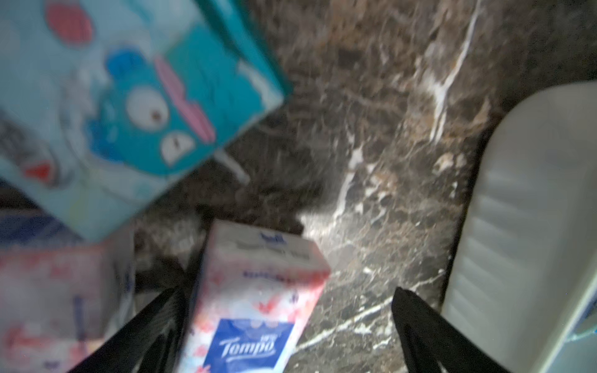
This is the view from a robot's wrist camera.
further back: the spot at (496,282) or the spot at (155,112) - the spot at (496,282)
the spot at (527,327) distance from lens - 12.2 cm
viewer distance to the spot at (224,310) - 7.9 cm
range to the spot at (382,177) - 12.1 cm
